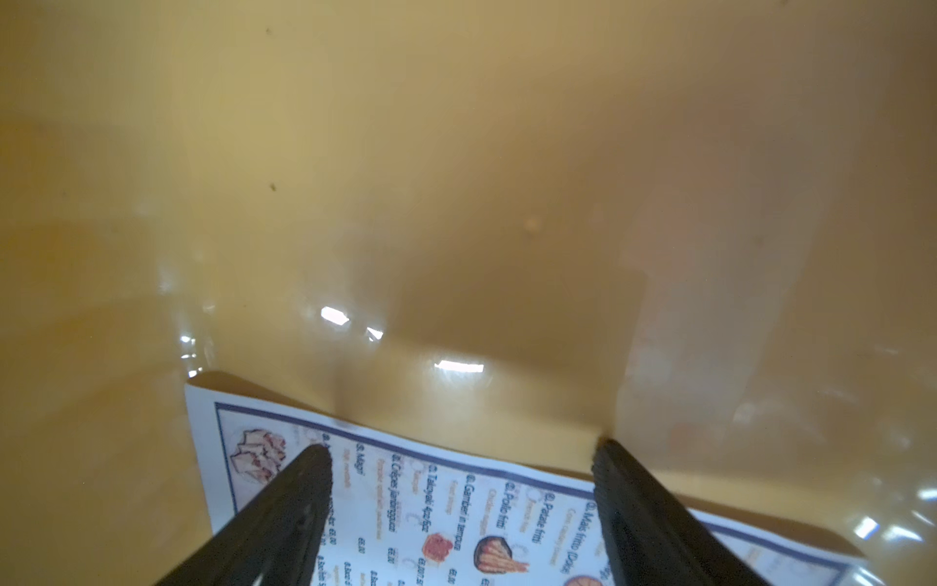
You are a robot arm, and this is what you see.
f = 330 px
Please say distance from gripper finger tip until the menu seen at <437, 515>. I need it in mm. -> Approximately 29 mm
